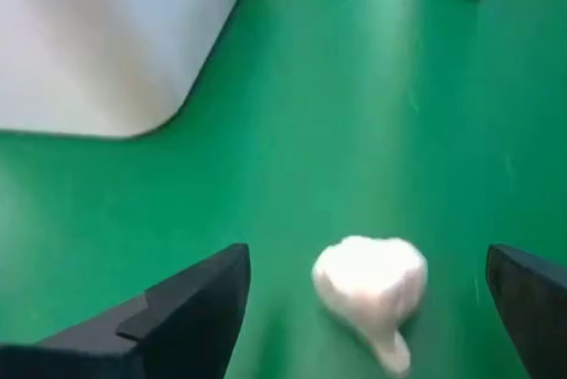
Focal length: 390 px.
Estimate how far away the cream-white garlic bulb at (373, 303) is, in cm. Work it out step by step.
Actual span: about 2.9 cm
Edge pixels: (315, 292), (415, 311)
Span in pixels = sqrt((415 - 315)^2 + (311 - 292)^2) = 102 px
Depth = focal length * actual span / span in pixels = 390 * 2.9 / 102 = 11.1 cm
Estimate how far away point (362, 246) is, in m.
0.111
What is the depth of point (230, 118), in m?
0.183
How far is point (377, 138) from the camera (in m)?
0.169
